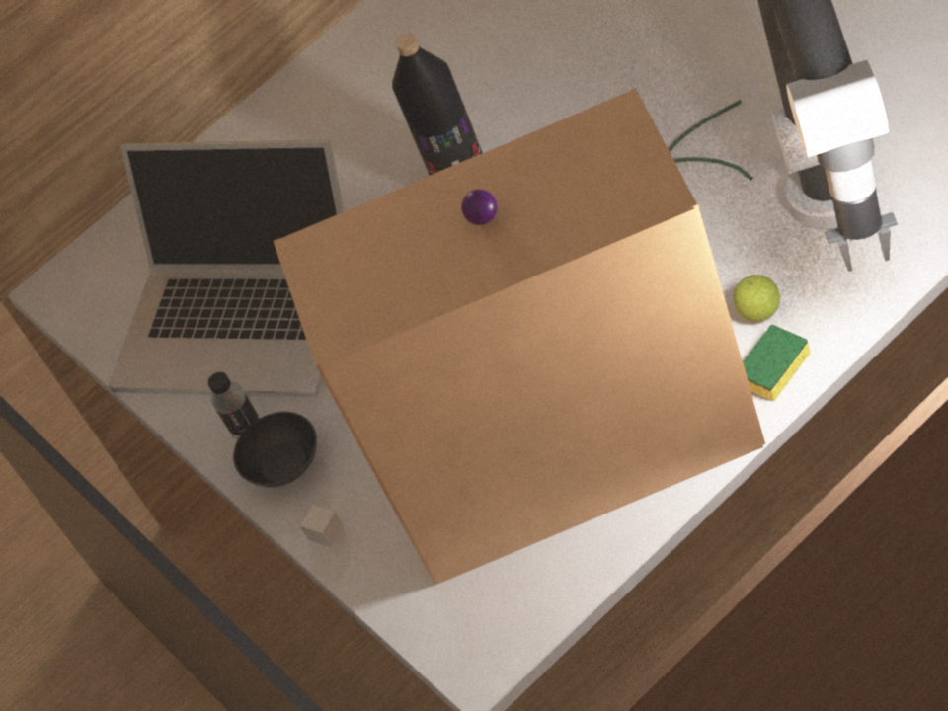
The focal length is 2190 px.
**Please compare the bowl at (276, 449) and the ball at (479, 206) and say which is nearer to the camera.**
the ball

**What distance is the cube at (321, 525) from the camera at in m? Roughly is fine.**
3.0 meters

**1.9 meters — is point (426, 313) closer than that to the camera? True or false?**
false

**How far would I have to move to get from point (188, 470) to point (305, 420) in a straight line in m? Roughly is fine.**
0.9 meters

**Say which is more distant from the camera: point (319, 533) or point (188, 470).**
point (188, 470)

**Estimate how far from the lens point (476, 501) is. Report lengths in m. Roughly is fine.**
2.8 meters

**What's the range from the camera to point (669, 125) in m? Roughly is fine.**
3.3 meters

